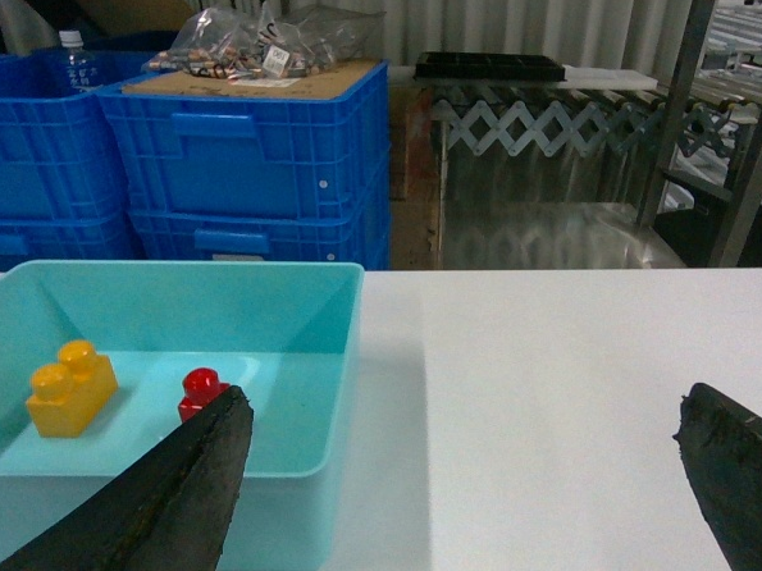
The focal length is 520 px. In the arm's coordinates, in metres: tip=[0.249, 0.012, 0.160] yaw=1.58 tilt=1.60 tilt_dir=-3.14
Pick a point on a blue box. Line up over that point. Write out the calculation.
Blue box: at (311, 379)
Going straight down, the gripper lands: below the picture
Error right in the picture ≈ -0.104 m
Error up in the picture ≈ 0.295 m
Picture right, in the arm's axes = (cos(yaw), sin(yaw)) = (cos(1.58), sin(1.58)) = (-0.009, 1.000)
Picture up, in the arm's axes = (-sin(yaw), cos(yaw)) = (-1.000, -0.009)
Move = error right × picture right + error up × picture up = -0.104 × (-0.009, 1.000) + 0.295 × (-1.000, -0.009) = (-0.294, -0.107) m
Target = tip + move = (0.249, 0.012) + (-0.294, -0.107) = (-0.045, -0.095) m
Length of the move = √((-0.294)² + (-0.107)²) = 0.313 m
Lined up before moving (within 0.02 m)? 0.313 ≥ 0.02, so no
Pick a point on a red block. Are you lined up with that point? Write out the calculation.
Red block: at (200, 389)
Going straight down, the gripper lands: below the picture
Error right in the picture ≈ -0.171 m
Error up in the picture ≈ 0.222 m
Picture right, in the arm's axes = (cos(yaw), sin(yaw)) = (cos(1.58), sin(1.58)) = (-0.009, 1.000)
Picture up, in the arm's axes = (-sin(yaw), cos(yaw)) = (-1.000, -0.009)
Move = error right × picture right + error up × picture up = -0.171 × (-0.009, 1.000) + 0.222 × (-1.000, -0.009) = (-0.220, -0.173) m
Target = tip + move = (0.249, 0.012) + (-0.220, -0.173) = (0.029, -0.161) m
Length of the move = √((-0.220)² + (-0.173)²) = 0.280 m
Lined up (within 0.02 m)? 0.280 ≥ 0.02, so no
